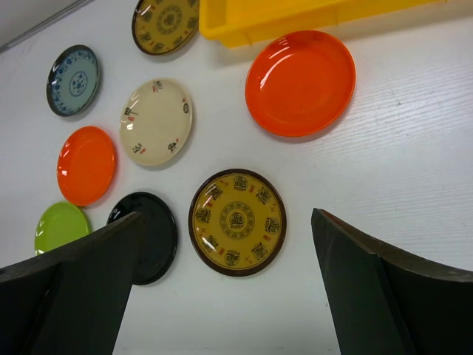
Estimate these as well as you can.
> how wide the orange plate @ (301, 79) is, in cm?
about 15.0 centimetres
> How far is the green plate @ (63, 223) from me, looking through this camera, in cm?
about 56.3 centimetres
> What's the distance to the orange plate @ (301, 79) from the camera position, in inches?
about 16.1 inches
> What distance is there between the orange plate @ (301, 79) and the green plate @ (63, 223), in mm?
about 509 millimetres
